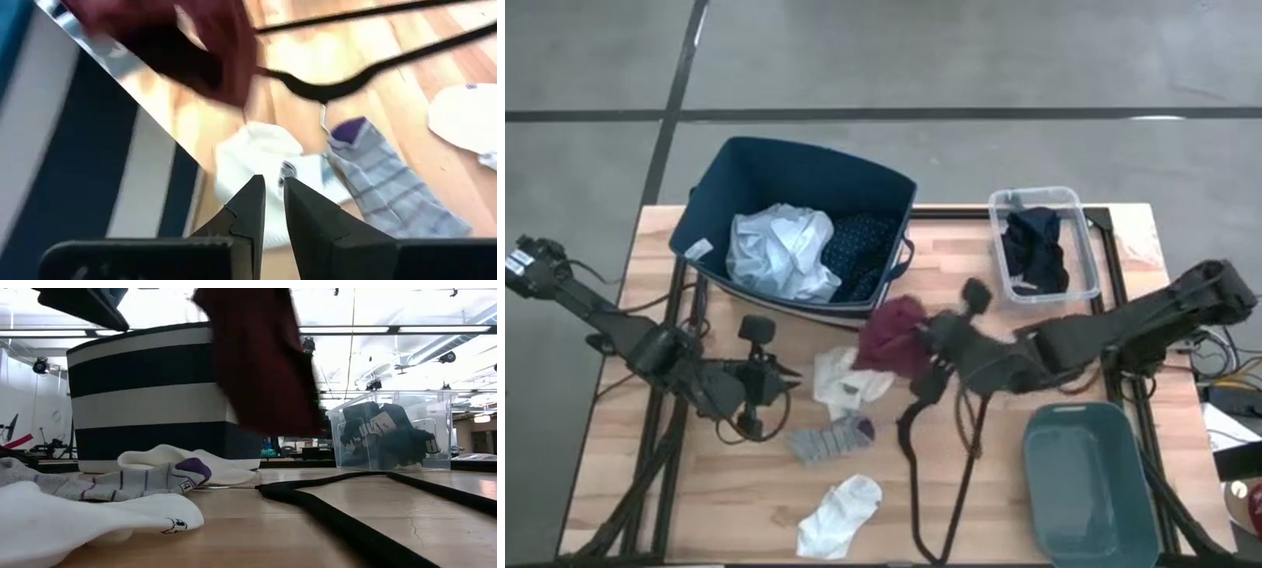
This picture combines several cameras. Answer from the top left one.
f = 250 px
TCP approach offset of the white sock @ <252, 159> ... 18 centimetres
